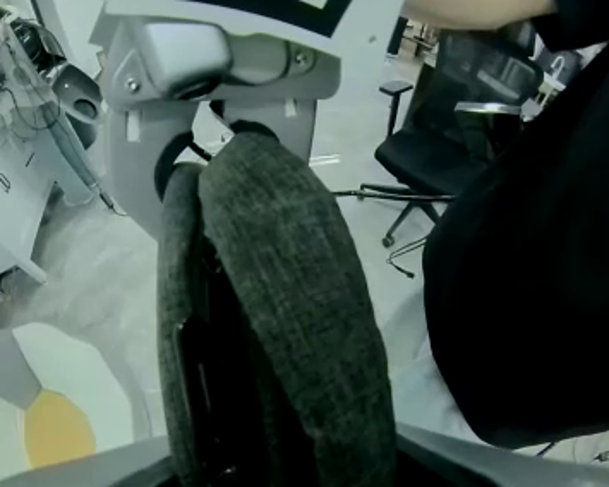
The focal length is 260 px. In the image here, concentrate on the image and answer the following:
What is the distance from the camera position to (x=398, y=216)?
1.470m

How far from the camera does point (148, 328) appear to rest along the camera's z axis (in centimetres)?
104.0

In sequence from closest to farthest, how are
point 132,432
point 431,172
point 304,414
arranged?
point 304,414 < point 132,432 < point 431,172

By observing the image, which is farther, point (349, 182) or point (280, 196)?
point (349, 182)

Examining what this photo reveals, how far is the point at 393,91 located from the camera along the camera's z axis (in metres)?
1.089

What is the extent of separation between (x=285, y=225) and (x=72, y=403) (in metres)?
1.187

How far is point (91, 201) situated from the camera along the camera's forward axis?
1.564 meters

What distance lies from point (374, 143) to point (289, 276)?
2244 mm

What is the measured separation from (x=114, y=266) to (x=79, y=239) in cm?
43.3

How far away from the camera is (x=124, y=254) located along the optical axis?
4.245 feet

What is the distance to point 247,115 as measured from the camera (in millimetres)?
139

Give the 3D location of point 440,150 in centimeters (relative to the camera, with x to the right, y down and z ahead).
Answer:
(67.7, -49.8, 124.5)

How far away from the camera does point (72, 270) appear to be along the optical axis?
1.234 meters

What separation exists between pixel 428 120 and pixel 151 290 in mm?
1699

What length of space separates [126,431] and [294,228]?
996mm

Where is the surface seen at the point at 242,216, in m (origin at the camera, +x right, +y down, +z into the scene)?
(-0.017, -0.007, 0.070)

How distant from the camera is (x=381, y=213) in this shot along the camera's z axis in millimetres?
1591

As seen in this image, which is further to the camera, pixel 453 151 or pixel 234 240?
pixel 453 151

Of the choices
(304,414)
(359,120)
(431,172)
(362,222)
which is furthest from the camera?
(359,120)

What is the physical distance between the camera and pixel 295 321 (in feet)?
0.203

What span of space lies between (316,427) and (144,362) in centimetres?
122.0

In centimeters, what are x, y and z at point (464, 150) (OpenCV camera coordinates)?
(83.1, -52.8, 126.3)

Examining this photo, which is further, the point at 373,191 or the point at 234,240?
the point at 373,191
